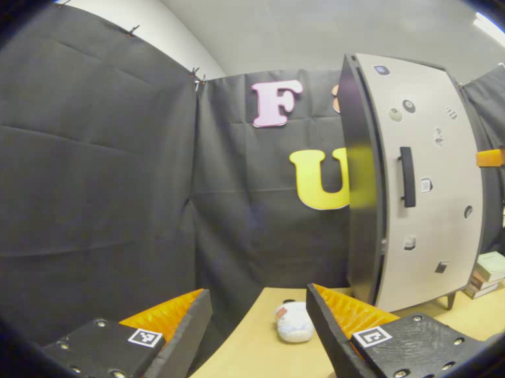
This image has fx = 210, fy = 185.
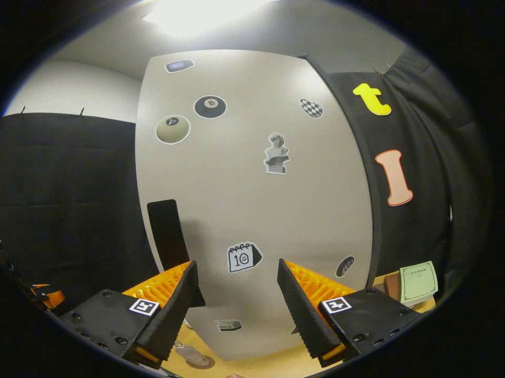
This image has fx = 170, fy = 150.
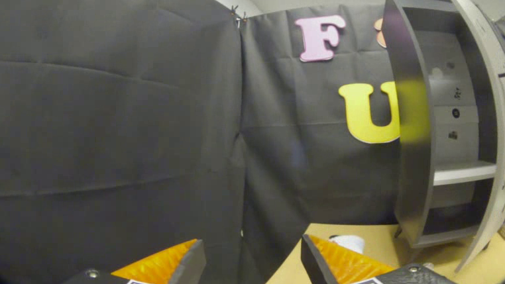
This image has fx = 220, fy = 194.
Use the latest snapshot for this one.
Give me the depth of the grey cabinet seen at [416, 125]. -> 51.1 centimeters
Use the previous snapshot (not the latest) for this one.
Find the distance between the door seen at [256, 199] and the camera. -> 20.2 centimeters
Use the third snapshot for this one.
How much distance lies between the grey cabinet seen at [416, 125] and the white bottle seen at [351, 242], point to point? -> 48.7 centimeters
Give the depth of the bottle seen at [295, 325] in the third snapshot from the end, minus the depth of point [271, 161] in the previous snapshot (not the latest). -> 29.3 centimeters
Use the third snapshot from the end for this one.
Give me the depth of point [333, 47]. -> 183.7 centimeters
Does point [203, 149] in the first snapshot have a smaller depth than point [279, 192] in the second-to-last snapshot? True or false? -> false
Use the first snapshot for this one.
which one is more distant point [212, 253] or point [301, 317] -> point [212, 253]
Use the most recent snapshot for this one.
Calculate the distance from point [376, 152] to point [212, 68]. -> 94.5 centimeters
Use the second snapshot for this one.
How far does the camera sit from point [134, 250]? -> 75.2 centimeters
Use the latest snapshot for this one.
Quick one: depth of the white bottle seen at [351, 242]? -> 59.1 centimeters
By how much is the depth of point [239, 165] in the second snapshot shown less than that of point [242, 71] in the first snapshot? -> 243.3 centimeters
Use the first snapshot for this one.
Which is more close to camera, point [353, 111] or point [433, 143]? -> point [433, 143]
